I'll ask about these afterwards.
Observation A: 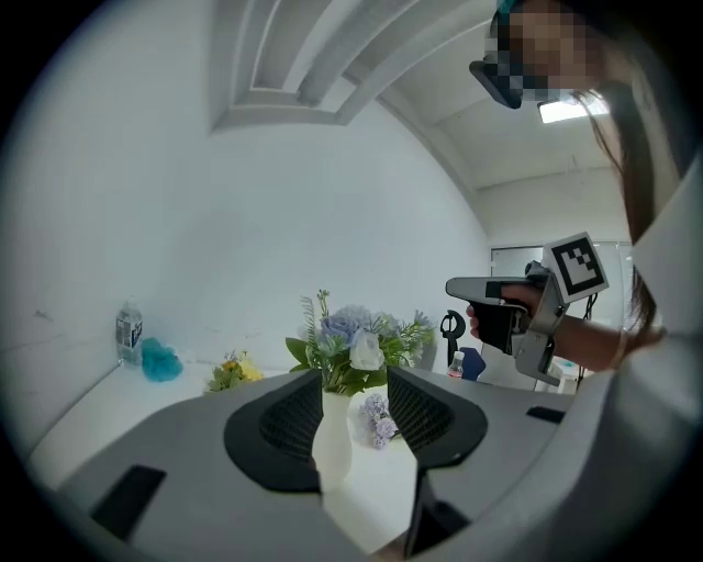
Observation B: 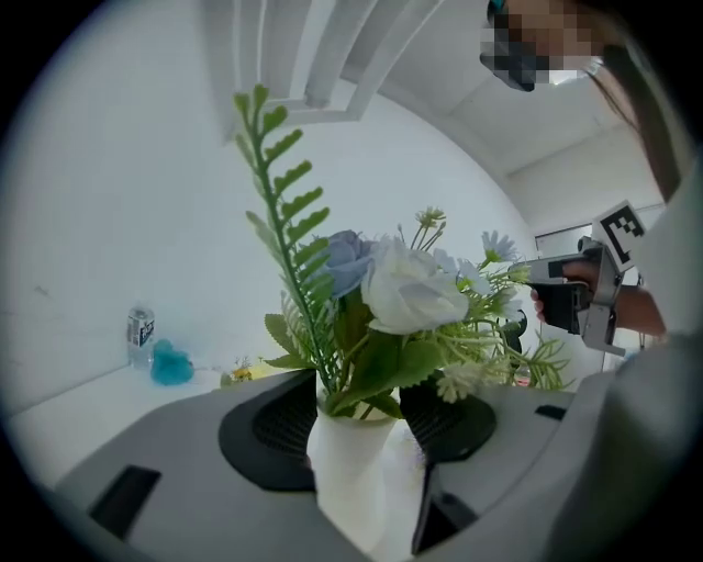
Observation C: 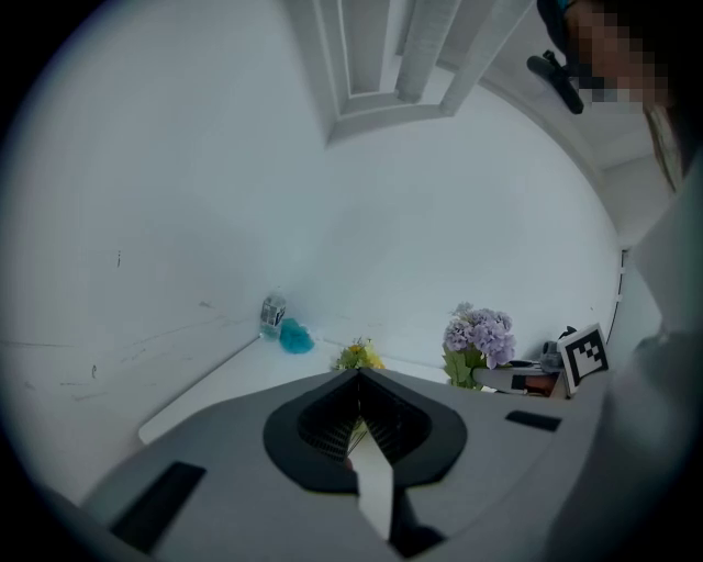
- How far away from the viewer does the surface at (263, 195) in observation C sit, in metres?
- 0.36 m
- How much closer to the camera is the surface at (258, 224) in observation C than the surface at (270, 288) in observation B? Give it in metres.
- 0.10 m
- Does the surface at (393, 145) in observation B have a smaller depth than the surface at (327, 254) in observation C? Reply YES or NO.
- NO
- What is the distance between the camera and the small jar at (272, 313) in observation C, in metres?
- 0.51 m
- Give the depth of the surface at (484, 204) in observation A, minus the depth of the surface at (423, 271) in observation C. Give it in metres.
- 1.57 m
